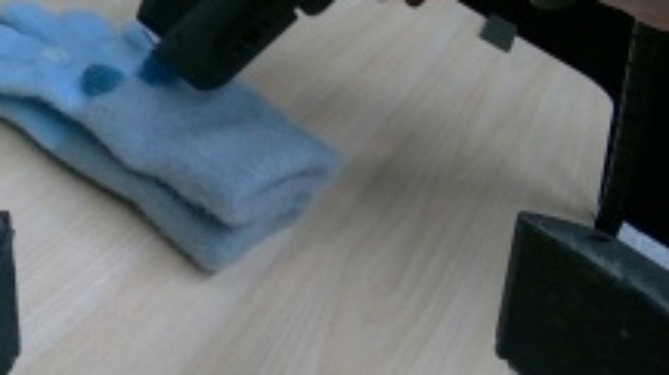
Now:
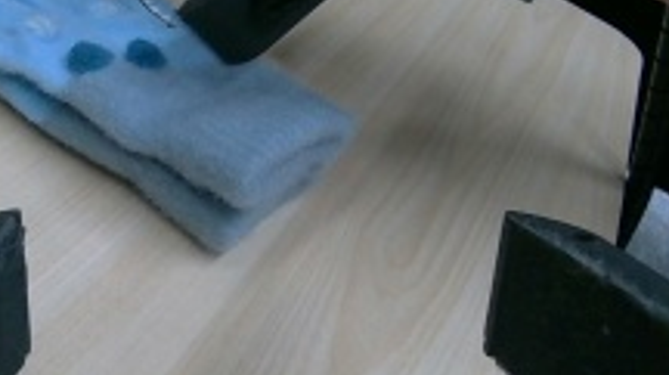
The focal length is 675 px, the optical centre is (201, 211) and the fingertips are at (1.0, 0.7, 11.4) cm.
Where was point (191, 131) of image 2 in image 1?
[189, 153]
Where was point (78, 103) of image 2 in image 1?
[90, 123]
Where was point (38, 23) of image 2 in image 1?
[55, 53]
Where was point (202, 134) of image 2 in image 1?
[199, 156]
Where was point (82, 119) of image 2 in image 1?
[92, 139]
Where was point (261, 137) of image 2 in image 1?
[252, 162]
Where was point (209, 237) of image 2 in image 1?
[203, 255]
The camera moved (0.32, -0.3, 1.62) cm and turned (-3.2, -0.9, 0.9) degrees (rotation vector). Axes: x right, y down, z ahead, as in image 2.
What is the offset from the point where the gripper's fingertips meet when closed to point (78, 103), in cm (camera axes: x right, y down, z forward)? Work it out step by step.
In image 1: (90, 123)
Lens distortion: small
Corrected for the turn = (90, 123) rotated by (3.2, 0.9, -0.9) degrees = (98, 86)
Shift in x = 98 - 78 = 20 px
Pixels from centre = 98 - 201 = -103 px
Depth = (focal length * move right - pixels from centre * move ahead) / shift = (675 * 0.32 - (-103) * 1.62) / 20 = (216 - (-166.86)) / 20 = 382.86 / 20 = 19.1 cm
Right of the camera = (x - centre x) * depth / focal length = (78 - 201) * 19.1 / 675 = -3.5 cm
Down from the camera = (y - centre y) * depth / focal length = (103 - 211) * 19.1 / 675 = -3.1 cm
From the fingertips = (right, down, depth) - fingertips = (-3.5, -3.1, 19.1) - (1.0, 0.7, 11.4) = (-4.5, -3.8, 7.7) cm
Between the fingers? no
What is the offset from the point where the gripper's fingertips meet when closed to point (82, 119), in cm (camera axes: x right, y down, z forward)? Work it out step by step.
In image 1: (92, 139)
Lens distortion: small
Corrected for the turn = (92, 139) rotated by (3.2, 0.9, -0.9) degrees = (101, 102)
Shift in x = 101 - 82 = 19 px
Pixels from centre = 101 - 201 = -100 px
Depth = (focal length * move right - pixels from centre * move ahead) / shift = (675 * 0.32 - (-100) * 1.62) / 19 = (216 - (-162)) / 19 = 378 / 19 = 19.9 cm
Right of the camera = (x - centre x) * depth / focal length = (82 - 201) * 19.9 / 675 = -3.5 cm
Down from the camera = (y - centre y) * depth / focal length = (119 - 211) * 19.9 / 675 = -2.7 cm
From the fingertips = (right, down, depth) - fingertips = (-3.5, -2.7, 19.9) - (1.0, 0.7, 11.4) = (-4.5, -3.4, 8.5) cm
Between the fingers? no
